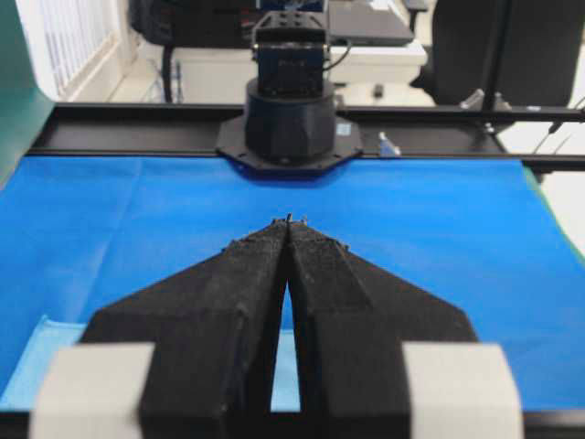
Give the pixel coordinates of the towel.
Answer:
(27, 367)

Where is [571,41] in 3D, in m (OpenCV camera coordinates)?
(0.651, -0.391, 1.298)

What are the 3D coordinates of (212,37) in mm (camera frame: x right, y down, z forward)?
(-144, -369, 1205)

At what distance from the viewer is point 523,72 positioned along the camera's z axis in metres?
1.32

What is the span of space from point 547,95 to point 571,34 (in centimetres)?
14.3

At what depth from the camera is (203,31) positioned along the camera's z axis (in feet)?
3.93

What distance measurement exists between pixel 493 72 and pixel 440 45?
2.365 ft

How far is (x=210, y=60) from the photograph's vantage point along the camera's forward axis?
119.0cm

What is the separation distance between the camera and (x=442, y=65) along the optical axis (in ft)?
4.42

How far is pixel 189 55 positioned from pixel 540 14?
0.77 metres

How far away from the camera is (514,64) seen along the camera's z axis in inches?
51.64

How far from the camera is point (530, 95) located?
1.35m

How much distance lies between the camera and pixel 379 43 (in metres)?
1.15

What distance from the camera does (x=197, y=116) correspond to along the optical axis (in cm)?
56.4
